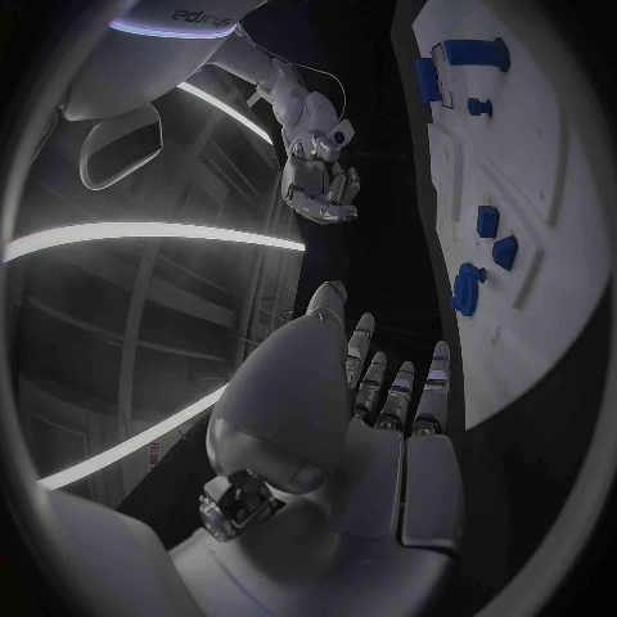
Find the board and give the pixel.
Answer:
(526,342)

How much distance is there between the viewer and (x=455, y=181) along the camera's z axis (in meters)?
0.167
